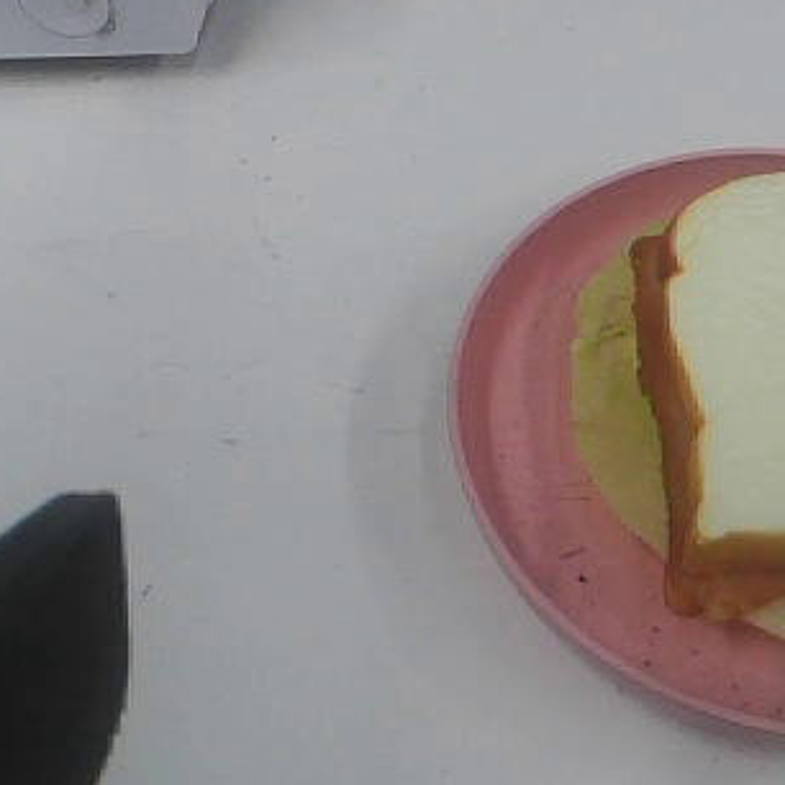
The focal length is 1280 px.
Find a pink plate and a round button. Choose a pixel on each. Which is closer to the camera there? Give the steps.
Pink plate: at (578, 565), depth ≈ 38.1 cm
Round button: at (65, 1), depth ≈ 50.7 cm
Depths: 38.1 < 50.7
Closer to the camera: pink plate
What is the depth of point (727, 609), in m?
0.359
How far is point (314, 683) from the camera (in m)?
0.365
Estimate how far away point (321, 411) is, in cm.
42.7
